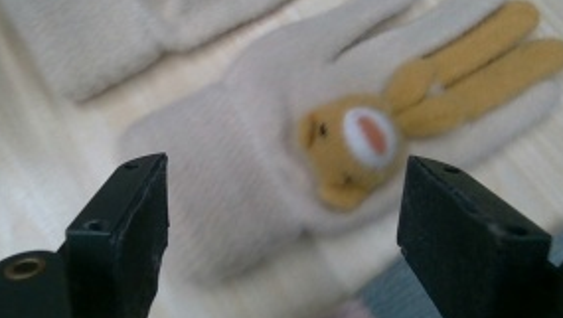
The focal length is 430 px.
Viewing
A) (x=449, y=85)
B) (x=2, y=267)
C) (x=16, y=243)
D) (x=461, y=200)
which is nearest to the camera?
(x=2, y=267)

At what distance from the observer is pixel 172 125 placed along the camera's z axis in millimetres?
187

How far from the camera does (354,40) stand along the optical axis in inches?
8.20

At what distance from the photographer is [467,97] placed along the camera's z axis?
192 mm

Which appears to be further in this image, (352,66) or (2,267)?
(352,66)

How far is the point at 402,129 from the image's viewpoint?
18.1cm

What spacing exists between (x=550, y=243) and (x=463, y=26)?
0.157 m

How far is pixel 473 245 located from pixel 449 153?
12.9 centimetres

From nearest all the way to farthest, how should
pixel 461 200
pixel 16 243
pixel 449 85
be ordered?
pixel 461 200
pixel 16 243
pixel 449 85

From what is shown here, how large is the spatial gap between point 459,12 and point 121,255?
0.195m

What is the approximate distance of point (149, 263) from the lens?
83mm

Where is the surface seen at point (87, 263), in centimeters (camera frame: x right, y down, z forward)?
(-3.1, 1.7, 6.5)

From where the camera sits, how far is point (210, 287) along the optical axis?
0.173 metres

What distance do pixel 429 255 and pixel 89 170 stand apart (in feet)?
0.488

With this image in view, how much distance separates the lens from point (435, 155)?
7.75 inches

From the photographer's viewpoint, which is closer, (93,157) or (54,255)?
(54,255)

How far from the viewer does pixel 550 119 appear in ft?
0.675

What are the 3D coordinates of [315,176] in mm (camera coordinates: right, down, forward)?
(13, 7, 176)

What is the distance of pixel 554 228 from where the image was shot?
0.191m

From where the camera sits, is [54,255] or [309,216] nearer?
[54,255]

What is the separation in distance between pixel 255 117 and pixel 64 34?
0.093 m

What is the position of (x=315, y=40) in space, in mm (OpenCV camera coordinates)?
(15, -56, 204)

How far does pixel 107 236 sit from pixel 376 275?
5.37 inches
